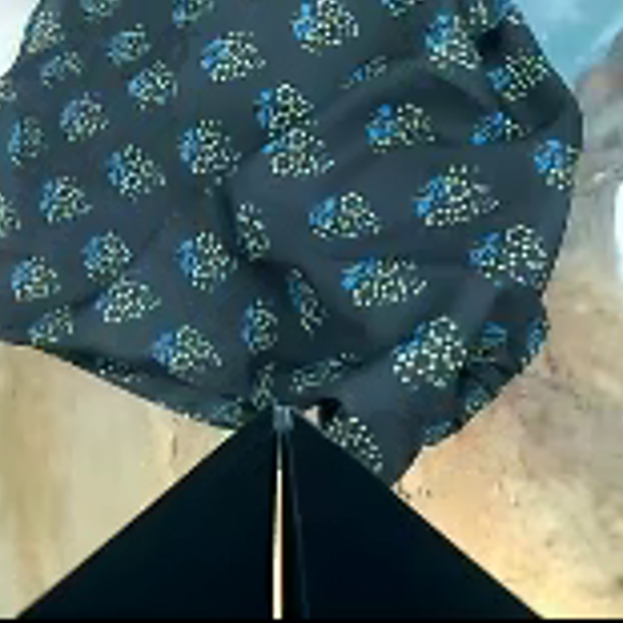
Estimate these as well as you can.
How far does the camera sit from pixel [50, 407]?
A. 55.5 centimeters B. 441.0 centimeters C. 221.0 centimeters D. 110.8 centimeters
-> A. 55.5 centimeters
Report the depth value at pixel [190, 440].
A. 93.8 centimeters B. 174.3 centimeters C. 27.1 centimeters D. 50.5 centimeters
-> D. 50.5 centimeters
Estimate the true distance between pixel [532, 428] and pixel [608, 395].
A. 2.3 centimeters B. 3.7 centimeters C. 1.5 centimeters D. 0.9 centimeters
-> B. 3.7 centimeters
